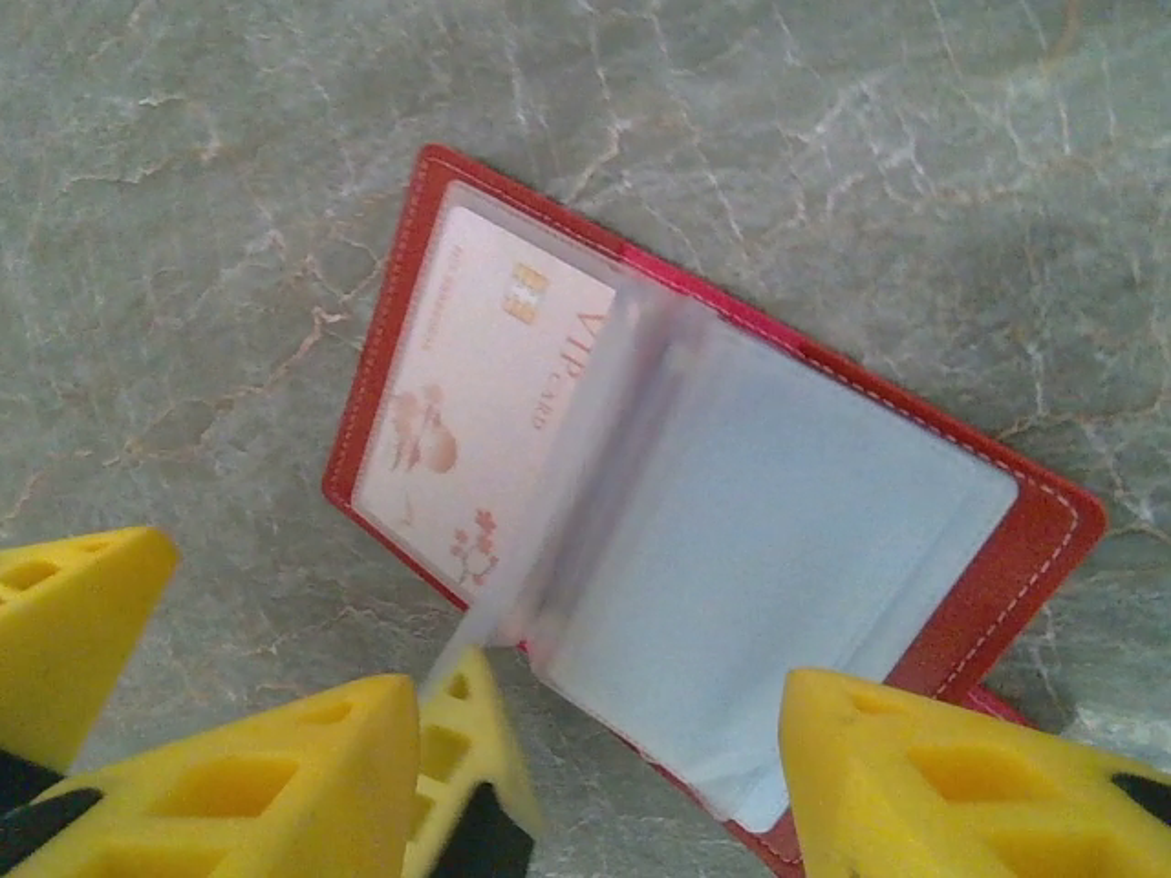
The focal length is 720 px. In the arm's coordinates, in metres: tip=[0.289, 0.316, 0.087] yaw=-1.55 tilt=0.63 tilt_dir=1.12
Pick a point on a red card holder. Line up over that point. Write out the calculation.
Red card holder: pixel (1007, 566)
Going straight down, the gripper lands at: (764, 558)
Error right in the picture: about 0.043 m
Error up in the picture: about 0.006 m
Picture right, in the arm's axes = (cos(yaw), sin(yaw)) = (cos(-1.55), sin(-1.55)) = (0.021, -1.000)
Picture up, in the arm's axes = (-sin(yaw), cos(yaw)) = (1.000, 0.021)
Move = error right * picture right + error up * picture up = 0.043 * (0.021, -1.000) + 0.006 * (1.000, 0.021) = (0.007, -0.043) m
Target = tip + move = (0.289, 0.316) + (0.007, -0.043) = (0.296, 0.273) m
Distance to move = sqrt(0.007^2 + (-0.043)^2) = 0.044 m
Lined up already (within 0.02 m)? 0.044 >= 0.02, so no
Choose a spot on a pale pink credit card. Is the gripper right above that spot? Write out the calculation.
Pale pink credit card: pixel (505, 321)
Going straight down, the gripper lands at: (764, 558)
Error right in the picture: about -0.065 m
Error up in the picture: about 0.047 m
Picture right, in the arm's axes = (cos(yaw), sin(yaw)) = (cos(-1.55), sin(-1.55)) = (0.021, -1.000)
Picture up, in the arm's axes = (-sin(yaw), cos(yaw)) = (1.000, 0.021)
Move = error right * picture right + error up * picture up = -0.065 * (0.021, -1.000) + 0.047 * (1.000, 0.021) = (0.046, 0.066) m
Target = tip + move = (0.289, 0.316) + (0.046, 0.066) = (0.335, 0.382) m
Distance to move = sqrt(0.046^2 + 0.066^2) = 0.080 m
Lined up (within 0.02 m)? 0.080 >= 0.02, so no
